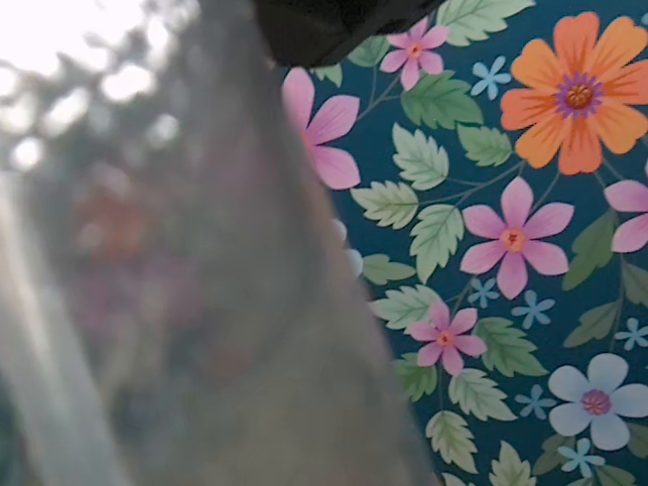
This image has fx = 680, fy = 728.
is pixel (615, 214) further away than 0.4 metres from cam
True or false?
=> true
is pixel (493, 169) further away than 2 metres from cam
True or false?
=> false
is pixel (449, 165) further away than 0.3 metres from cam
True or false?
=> true
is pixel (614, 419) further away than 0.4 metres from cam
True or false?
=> true
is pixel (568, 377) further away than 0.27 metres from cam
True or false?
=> true
